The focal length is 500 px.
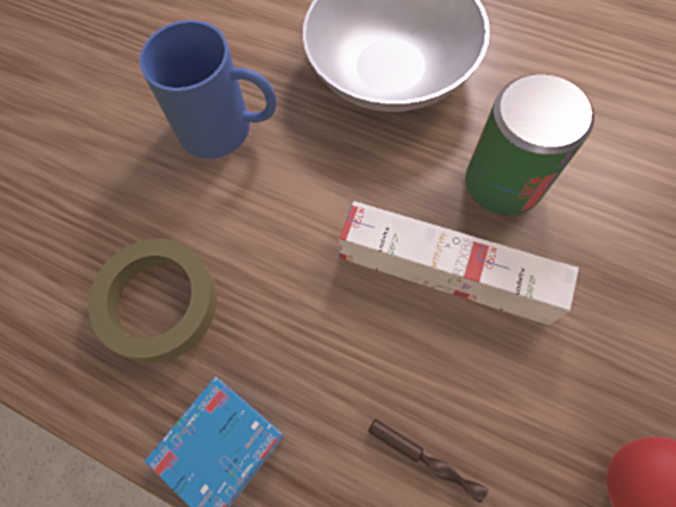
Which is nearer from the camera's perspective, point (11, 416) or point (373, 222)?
point (373, 222)

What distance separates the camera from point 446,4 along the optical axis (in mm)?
541

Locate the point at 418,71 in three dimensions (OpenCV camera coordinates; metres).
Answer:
(0.085, -0.193, 0.543)

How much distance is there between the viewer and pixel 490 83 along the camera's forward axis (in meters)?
0.540

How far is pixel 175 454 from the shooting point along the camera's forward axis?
15.10 inches

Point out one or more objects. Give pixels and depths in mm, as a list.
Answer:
- box (214, 451): 384 mm
- mug (208, 104): 440 mm
- can (527, 143): 384 mm

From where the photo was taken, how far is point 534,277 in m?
0.411

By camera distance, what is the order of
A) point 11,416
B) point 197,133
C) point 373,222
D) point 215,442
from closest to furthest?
point 215,442
point 373,222
point 197,133
point 11,416

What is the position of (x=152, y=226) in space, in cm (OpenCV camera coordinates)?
(-18.2, -2.6, 48.5)

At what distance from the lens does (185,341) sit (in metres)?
0.418

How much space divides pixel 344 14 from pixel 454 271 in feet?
1.044

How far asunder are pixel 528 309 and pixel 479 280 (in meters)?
0.052

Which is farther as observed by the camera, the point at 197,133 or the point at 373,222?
the point at 197,133

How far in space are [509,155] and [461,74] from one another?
148 mm

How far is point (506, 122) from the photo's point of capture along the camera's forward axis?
39.0 centimetres

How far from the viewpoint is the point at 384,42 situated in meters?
0.559

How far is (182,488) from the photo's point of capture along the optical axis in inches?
14.74

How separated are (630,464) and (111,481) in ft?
4.109
